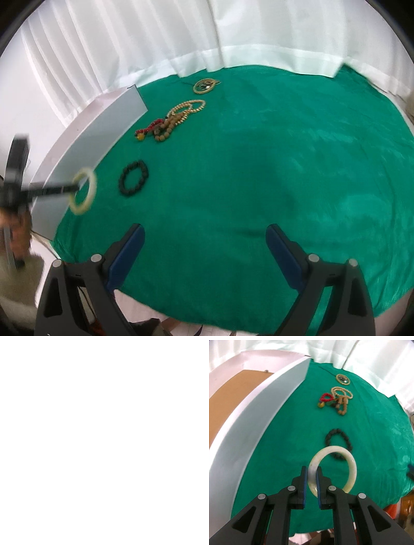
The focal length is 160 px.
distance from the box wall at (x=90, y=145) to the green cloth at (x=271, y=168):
40.2 cm
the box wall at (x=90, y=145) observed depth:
31.6 cm
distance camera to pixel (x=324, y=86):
30.7 cm
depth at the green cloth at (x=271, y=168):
21.5 cm
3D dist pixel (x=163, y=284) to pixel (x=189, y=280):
3.6 cm
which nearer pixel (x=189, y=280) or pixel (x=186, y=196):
pixel (x=189, y=280)
